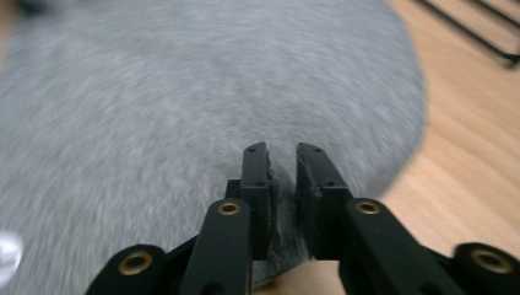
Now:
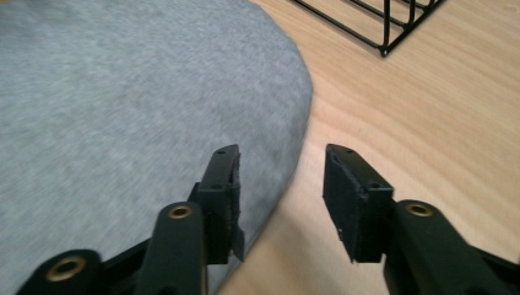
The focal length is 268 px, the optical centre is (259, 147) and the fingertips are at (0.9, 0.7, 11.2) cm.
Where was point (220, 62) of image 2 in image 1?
[324, 58]
